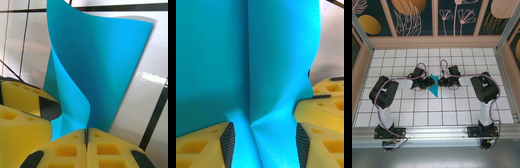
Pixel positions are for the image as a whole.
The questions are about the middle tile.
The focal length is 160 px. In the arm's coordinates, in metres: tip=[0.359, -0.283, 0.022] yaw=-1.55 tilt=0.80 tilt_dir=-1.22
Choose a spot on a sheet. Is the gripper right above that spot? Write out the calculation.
Sheet: pixel (206, 53)
Spot straight below the gripper: (256, 124)
Gap right in the image ~ -0.025 m
Gap up in the image ~ 0.045 m
Image right, in the arm's axes = (cos(yaw), sin(yaw)) = (cos(-1.55), sin(-1.55)) = (0.021, -1.000)
Image up, in the arm's axes = (-sin(yaw), cos(yaw)) = (1.000, 0.021)
Move = gap right * image right + gap up * image up = -0.025 * (0.021, -1.000) + 0.045 * (1.000, 0.021) = (0.044, 0.026) m
Target = tip + move = (0.359, -0.283) + (0.044, 0.026) = (0.403, -0.257) m
Distance to move = sqrt(0.044**2 + 0.026**2) = 0.051 m
Lined up (within 0.02 m)? 0.051 >= 0.02, so no
